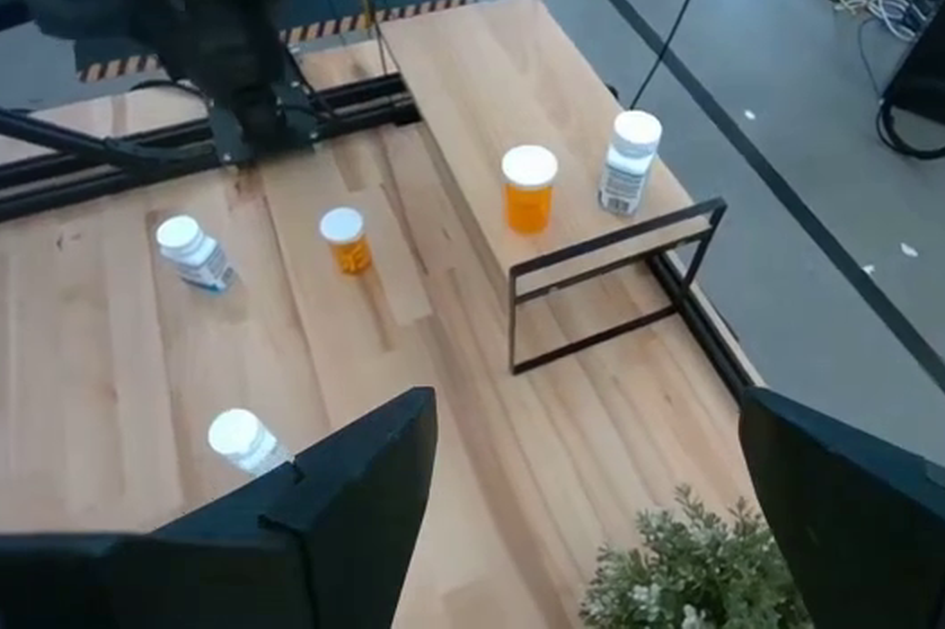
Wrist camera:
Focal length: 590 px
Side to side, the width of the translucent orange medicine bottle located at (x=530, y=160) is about 0.04 m.
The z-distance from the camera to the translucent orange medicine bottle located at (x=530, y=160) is 0.48 m.
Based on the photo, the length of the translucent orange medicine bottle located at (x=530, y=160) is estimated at 0.07 m.
